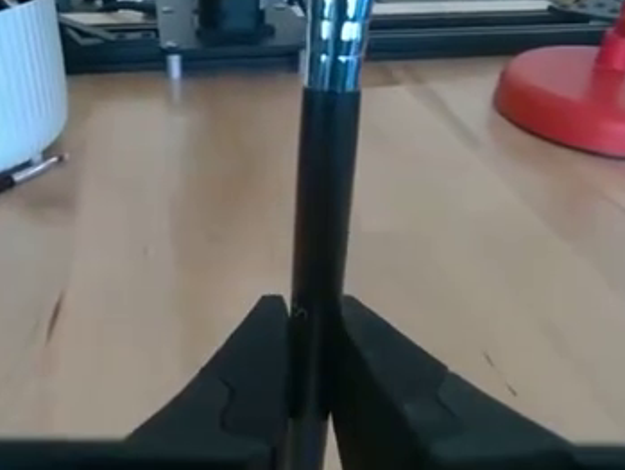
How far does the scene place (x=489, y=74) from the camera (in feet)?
1.696

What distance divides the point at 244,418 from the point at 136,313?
0.587 ft

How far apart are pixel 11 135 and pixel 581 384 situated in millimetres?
284

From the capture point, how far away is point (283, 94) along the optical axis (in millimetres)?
452

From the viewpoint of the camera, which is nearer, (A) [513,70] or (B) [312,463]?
(B) [312,463]

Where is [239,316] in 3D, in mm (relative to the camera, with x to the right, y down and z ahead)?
(-30, 33, 234)

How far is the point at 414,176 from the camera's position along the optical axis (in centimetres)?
35.0

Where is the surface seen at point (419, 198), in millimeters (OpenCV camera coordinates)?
(57, -20, 327)

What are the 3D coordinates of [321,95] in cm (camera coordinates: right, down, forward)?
(0.1, -1.9, 7.9)

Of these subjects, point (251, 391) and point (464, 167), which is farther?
point (464, 167)

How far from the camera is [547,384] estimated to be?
0.708 ft

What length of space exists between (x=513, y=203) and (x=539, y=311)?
9.3 cm

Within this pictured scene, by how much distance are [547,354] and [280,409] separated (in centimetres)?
18.8

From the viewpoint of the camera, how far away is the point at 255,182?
13.07 inches

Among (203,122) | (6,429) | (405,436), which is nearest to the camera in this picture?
(405,436)

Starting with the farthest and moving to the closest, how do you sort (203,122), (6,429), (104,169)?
(203,122)
(104,169)
(6,429)

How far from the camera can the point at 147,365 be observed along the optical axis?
0.679ft

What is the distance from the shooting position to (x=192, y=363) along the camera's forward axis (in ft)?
0.688

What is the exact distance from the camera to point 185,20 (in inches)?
19.80

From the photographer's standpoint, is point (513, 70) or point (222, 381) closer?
point (222, 381)

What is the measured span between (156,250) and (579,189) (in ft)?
0.786

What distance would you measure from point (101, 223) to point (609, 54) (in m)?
0.373

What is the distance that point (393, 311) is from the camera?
0.801 ft
